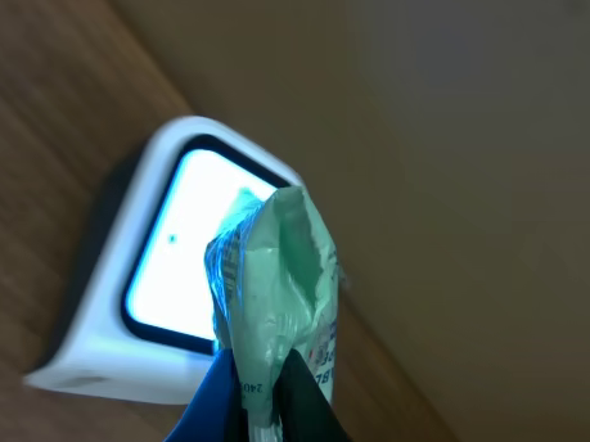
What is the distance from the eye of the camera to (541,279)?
0.869 feet

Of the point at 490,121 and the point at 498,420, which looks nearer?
the point at 490,121

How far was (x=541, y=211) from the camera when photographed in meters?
0.233

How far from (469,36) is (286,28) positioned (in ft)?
0.292

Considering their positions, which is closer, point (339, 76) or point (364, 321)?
point (339, 76)

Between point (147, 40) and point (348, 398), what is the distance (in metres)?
0.310

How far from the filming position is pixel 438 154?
23.4 cm

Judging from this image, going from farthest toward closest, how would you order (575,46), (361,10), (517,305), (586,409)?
1. (586,409)
2. (517,305)
3. (361,10)
4. (575,46)

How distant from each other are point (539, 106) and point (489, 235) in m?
0.087

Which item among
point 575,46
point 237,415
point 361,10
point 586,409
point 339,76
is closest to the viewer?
point 237,415

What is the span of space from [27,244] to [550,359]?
0.346 metres

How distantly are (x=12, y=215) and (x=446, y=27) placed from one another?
0.216 metres

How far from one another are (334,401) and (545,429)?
0.197m

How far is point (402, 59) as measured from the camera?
0.674 feet

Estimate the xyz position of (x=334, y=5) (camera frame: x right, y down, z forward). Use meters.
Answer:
(0.019, -0.103, 0.200)

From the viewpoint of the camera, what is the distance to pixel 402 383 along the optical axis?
0.414 metres

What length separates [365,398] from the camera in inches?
14.35

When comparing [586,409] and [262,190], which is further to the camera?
[586,409]

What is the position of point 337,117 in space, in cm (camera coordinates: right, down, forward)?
(2.4, -6.0, 24.3)

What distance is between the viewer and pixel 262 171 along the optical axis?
0.182 meters

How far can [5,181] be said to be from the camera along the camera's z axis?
0.606 ft

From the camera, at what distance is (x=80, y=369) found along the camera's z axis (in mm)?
146

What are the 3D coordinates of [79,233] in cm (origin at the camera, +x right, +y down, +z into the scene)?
(-11.2, 0.6, 20.6)
